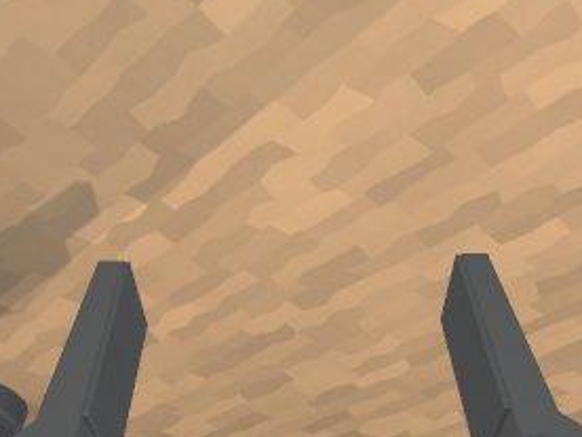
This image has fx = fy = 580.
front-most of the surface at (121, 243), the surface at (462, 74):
surface at (462, 74)
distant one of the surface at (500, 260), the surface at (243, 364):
surface at (243, 364)
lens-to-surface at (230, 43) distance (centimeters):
25.6
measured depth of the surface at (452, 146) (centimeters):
29.4
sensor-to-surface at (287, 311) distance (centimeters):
39.3
